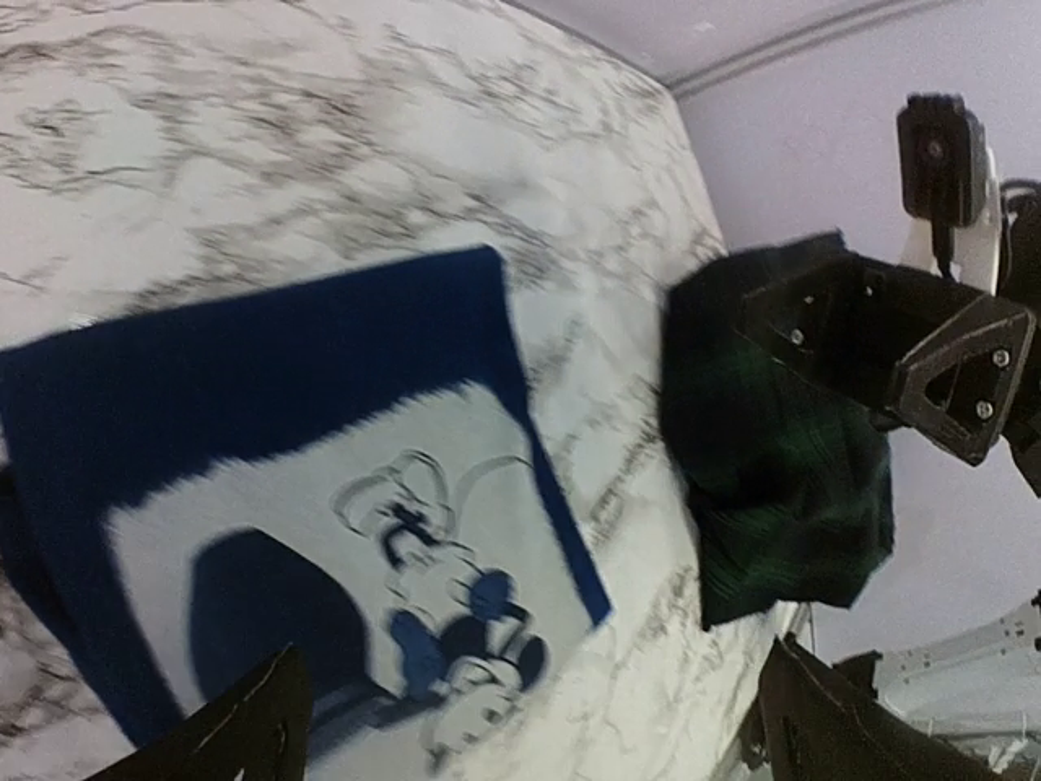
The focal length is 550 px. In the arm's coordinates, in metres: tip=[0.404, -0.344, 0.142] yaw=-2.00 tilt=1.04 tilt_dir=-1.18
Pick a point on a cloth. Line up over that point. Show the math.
Cloth: pixel (783, 462)
Going straight down, the gripper lands at: (303, 623)
Gap right in the image: about 0.344 m
Gap up in the image: about 0.079 m
Image right, in the arm's axes = (cos(yaw), sin(yaw)) = (cos(-2.00), sin(-2.00)) = (-0.416, -0.909)
Image up, in the arm's axes = (-sin(yaw), cos(yaw)) = (0.909, -0.416)
Move = gap right * image right + gap up * image up = 0.344 * (-0.416, -0.909) + 0.079 * (0.909, -0.416) = (-0.071, -0.346) m
Target = tip + move = (0.404, -0.344) + (-0.071, -0.346) = (0.333, -0.690) m
Distance to move = sqrt((-0.071)^2 + (-0.346)^2) = 0.353 m
Already lined up (within 0.02 m)? 0.353 >= 0.02, so no
